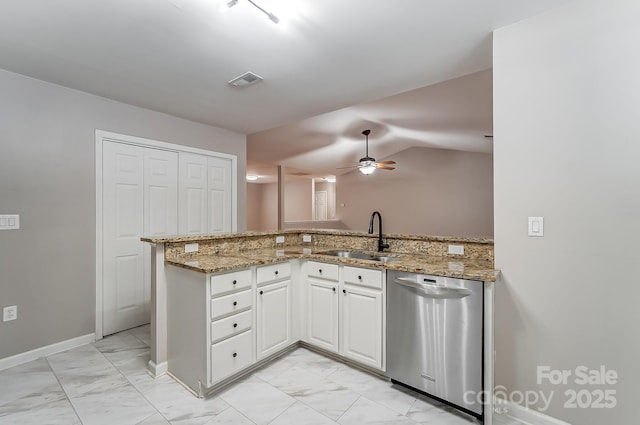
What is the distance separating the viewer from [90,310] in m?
2.92

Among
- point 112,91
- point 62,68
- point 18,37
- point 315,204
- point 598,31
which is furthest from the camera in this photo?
point 315,204

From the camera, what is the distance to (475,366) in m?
1.70

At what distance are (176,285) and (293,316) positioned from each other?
1022 mm

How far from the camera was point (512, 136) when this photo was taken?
1833mm

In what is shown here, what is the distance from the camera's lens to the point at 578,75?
5.29 ft

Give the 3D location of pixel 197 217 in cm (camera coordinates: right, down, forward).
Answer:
(-166, 7, 390)

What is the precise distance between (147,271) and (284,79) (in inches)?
105

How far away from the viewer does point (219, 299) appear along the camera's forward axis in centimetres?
200

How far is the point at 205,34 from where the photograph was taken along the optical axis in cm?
194

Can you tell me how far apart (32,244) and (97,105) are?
148cm

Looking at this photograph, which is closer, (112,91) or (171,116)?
(112,91)

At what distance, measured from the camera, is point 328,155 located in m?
7.04

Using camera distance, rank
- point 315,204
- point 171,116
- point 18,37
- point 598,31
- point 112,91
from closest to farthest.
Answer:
point 598,31
point 18,37
point 112,91
point 171,116
point 315,204

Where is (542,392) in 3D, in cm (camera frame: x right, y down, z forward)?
(133, 108, 172)

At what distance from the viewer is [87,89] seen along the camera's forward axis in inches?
110

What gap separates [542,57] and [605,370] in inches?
71.0

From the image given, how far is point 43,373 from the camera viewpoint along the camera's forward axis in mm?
2307

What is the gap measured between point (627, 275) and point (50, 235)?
4.28 metres

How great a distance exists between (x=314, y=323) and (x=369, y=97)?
2.33 metres

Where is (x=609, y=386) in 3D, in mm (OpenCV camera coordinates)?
(1556, 935, 1543)

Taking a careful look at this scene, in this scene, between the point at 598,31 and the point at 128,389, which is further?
the point at 128,389

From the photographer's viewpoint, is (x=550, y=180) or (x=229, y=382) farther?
(x=229, y=382)
